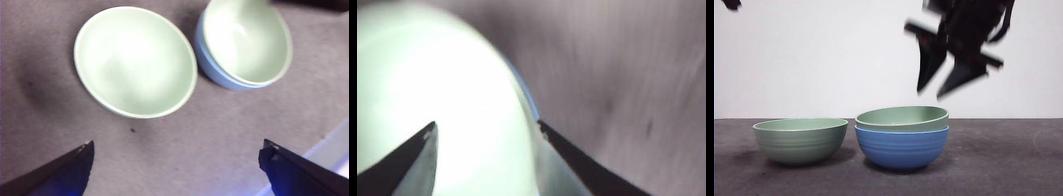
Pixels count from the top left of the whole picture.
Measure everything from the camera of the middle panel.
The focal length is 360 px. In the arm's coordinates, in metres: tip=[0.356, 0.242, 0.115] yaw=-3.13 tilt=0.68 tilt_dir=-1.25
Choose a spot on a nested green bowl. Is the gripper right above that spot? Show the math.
Nested green bowl: at (409, 102)
Going straight down, the gripper lands at: (517, 141)
Gap right in the image: about -0.070 m
Gap up in the image: about 0.024 m
Image right, in the arm's axes = (cos(yaw), sin(yaw)) = (cos(-3.13), sin(-3.13)) = (-1.000, -0.012)
Image up, in the arm's axes = (-sin(yaw), cos(yaw)) = (0.012, -1.000)
Move = gap right * image right + gap up * image up = -0.070 * (-1.000, -0.012) + 0.024 * (0.012, -1.000) = (0.070, -0.023) m
Goal = tip + move = (0.356, 0.242) + (0.070, -0.023) = (0.426, 0.219) m
Distance to move = sqrt(0.070^2 + (-0.023)^2) = 0.074 m
Lined up (within 0.02 m)? 0.074 >= 0.02, so no
